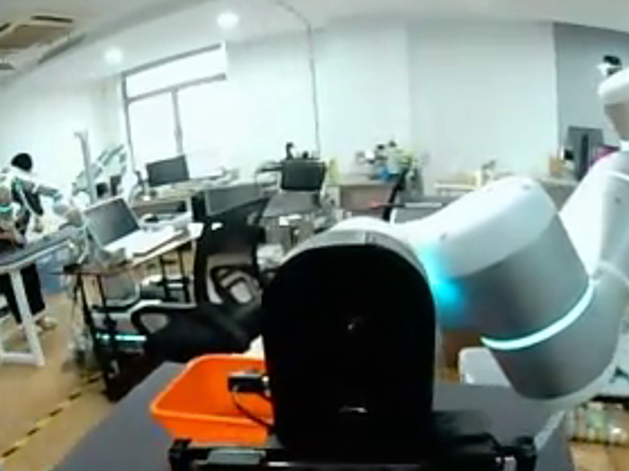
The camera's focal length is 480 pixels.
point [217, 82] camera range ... 5.63m
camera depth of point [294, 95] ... 5.38m
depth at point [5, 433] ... 1.98m
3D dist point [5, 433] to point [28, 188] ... 1.43m
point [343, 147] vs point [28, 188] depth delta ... 2.79m
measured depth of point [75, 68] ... 4.94m
